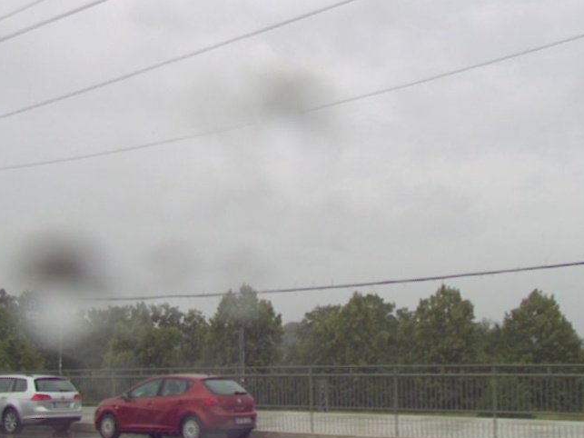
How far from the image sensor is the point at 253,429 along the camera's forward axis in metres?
18.5

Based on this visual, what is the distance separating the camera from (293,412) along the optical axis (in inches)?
952

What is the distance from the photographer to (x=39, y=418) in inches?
825

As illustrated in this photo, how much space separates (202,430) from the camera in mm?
17685

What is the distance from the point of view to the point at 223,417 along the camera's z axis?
17.9 m

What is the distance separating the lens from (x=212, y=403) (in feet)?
58.8

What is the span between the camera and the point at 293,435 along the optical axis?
1895 centimetres

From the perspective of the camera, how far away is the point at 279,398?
81.3 ft
